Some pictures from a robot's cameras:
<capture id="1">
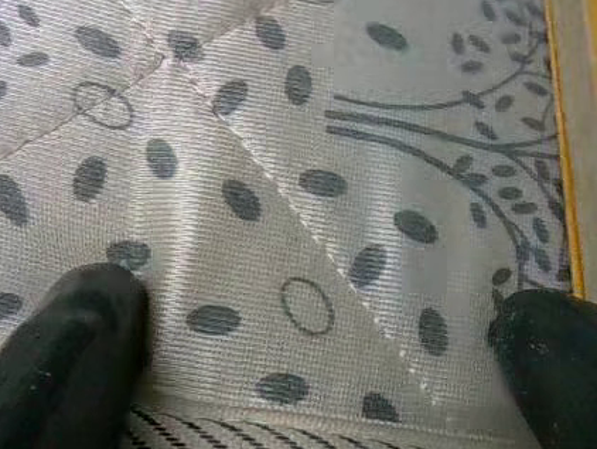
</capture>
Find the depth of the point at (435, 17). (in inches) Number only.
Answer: 5.3
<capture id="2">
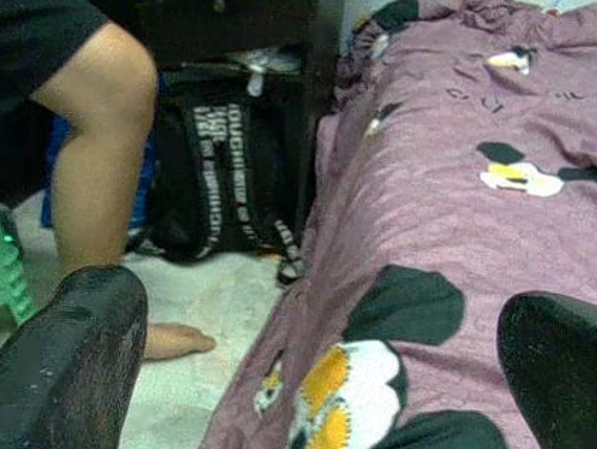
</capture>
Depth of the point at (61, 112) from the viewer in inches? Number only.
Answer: 28.4
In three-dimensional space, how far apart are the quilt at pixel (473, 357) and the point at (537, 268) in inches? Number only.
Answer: 5.5
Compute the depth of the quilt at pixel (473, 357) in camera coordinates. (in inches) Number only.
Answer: 13.3
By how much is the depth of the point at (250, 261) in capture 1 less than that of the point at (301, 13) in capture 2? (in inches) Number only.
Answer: 34.2
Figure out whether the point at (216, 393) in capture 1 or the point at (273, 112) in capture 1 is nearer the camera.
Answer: point at (216, 393) in capture 1
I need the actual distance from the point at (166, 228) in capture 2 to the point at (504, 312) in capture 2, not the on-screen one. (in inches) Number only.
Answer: 43.4
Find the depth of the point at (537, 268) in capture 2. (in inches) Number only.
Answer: 17.4
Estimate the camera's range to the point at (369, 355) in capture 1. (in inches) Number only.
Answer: 3.8
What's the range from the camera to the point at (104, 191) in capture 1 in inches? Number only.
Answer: 4.2
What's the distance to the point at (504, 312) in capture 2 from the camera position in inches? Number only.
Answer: 4.0
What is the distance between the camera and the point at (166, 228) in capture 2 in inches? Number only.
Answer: 45.7
